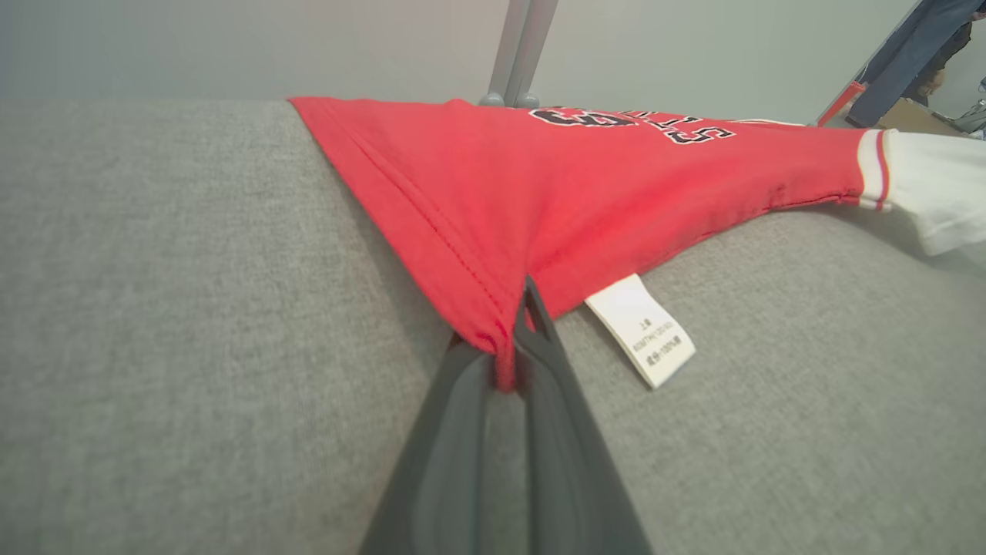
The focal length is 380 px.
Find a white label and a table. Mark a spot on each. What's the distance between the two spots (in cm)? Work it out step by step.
White label: pixel (641, 331), depth ≈ 11.3 cm
Table: pixel (153, 309), depth ≈ 8.6 cm
Gap in the image plane ≈ 12.6 cm
Depth gap = 11.3 - 8.6 = 2.7 cm
Straight-line distance = sqrt(gap in the image plane^2 + depth gap^2) = sqrt(12.6^2 + 2.7^2) = 12.9 cm
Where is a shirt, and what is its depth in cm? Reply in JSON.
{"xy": [586, 178], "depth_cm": 15.4}
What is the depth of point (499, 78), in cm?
52.3
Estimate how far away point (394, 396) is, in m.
0.086
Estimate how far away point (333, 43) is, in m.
0.407
